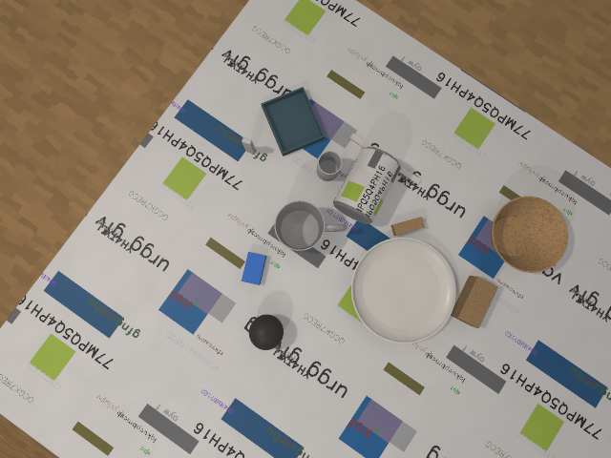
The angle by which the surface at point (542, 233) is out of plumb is 27°.
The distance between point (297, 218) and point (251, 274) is 12.4 centimetres.
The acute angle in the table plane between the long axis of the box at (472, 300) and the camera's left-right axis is 62°.
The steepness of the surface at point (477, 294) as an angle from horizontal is 0°.
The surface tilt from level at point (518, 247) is 0°.
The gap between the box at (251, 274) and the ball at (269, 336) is 5.0 centimetres.
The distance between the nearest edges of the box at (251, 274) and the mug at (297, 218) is 3.7 centimetres.
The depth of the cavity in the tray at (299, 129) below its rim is 1.1 centimetres.
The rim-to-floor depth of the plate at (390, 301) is 1.4 centimetres.
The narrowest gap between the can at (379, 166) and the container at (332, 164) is 1.5 centimetres.
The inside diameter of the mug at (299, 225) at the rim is 7.6 centimetres.
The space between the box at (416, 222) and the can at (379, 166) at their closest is 3.9 centimetres.
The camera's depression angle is 85°.
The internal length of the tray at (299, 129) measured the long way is 9.3 centimetres.
